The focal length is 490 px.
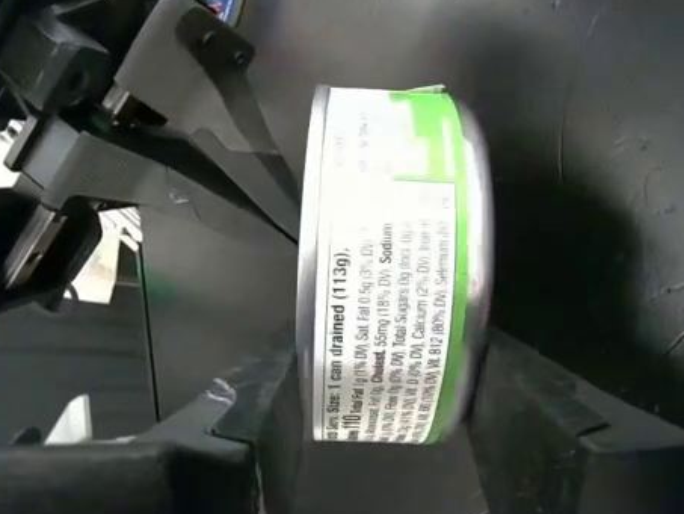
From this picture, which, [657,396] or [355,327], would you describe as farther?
[657,396]

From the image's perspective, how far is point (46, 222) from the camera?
0.161m

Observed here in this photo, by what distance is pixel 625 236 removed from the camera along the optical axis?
0.392ft

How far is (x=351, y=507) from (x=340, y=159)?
13.7cm

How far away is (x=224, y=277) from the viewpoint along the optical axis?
0.910ft

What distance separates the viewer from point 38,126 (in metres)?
0.142

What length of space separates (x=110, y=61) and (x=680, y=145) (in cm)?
15.2

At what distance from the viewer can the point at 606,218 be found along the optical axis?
0.124 metres

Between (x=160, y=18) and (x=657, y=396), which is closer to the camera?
(x=657, y=396)

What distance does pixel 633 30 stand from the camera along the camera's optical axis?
0.126 meters

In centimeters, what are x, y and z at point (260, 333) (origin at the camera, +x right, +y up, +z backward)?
(-4.0, -3.7, -23.8)

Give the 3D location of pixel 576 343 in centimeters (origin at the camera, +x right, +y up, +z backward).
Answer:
(5.9, -2.2, -12.4)

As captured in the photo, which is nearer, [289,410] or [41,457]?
[41,457]

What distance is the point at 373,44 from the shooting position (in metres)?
0.207

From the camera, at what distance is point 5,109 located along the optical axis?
14.3cm

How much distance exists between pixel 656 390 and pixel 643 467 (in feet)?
0.238

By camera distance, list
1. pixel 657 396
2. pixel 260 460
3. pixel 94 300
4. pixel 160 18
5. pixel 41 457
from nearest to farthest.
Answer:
1. pixel 41 457
2. pixel 260 460
3. pixel 657 396
4. pixel 160 18
5. pixel 94 300

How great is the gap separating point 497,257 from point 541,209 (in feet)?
0.061

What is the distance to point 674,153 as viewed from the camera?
115 mm

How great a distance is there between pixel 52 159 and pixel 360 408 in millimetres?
116

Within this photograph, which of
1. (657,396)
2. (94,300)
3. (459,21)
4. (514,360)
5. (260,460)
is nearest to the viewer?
(260,460)

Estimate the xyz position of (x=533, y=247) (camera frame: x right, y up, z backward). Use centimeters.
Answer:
(5.4, 0.3, -13.7)

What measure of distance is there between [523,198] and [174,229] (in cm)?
26.6
